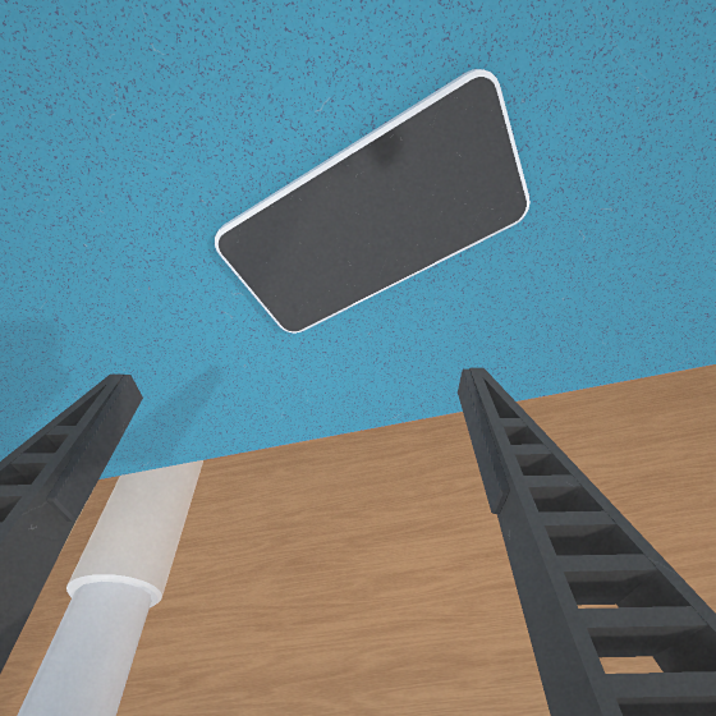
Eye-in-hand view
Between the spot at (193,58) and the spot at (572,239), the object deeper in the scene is the spot at (572,239).
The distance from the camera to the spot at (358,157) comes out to 6.7 inches.
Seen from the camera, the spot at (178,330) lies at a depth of 9.1 inches.
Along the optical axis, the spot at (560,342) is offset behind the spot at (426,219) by 2.4 inches.
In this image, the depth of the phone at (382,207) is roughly 7.3 inches.
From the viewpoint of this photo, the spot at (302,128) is 6.7 inches away.
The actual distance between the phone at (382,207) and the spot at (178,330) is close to 5.4 inches.
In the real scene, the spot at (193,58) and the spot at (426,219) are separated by 4.5 inches, point to point.
